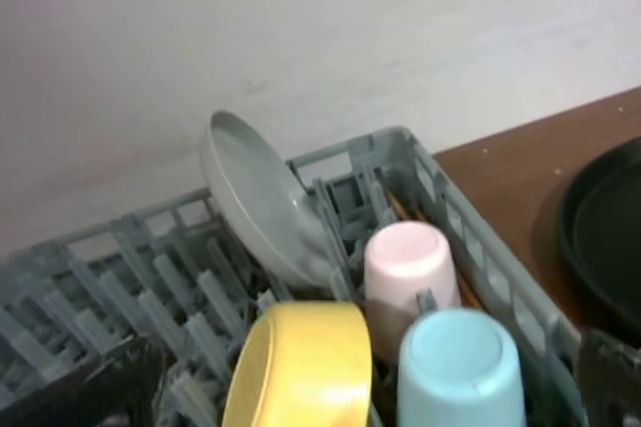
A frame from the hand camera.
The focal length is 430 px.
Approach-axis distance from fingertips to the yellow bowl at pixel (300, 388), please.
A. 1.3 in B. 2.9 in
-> B. 2.9 in
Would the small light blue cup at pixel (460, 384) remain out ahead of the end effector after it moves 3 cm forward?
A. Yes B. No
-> A. Yes
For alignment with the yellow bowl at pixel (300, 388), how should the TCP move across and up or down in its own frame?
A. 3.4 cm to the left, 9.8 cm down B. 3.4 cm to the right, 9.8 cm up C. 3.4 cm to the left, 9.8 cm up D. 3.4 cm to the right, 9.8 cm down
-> A. 3.4 cm to the left, 9.8 cm down
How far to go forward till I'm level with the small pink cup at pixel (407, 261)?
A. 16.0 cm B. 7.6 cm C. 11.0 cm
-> A. 16.0 cm
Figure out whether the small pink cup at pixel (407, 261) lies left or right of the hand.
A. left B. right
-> B. right
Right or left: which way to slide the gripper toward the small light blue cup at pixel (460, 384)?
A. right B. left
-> A. right
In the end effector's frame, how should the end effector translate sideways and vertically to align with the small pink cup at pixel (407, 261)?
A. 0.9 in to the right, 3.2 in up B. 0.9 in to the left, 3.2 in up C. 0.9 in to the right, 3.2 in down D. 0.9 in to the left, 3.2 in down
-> C. 0.9 in to the right, 3.2 in down
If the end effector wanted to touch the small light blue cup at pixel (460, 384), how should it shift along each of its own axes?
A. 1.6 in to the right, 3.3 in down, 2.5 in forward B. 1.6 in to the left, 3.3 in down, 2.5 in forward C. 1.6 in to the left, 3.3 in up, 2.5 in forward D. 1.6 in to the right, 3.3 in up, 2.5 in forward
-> A. 1.6 in to the right, 3.3 in down, 2.5 in forward
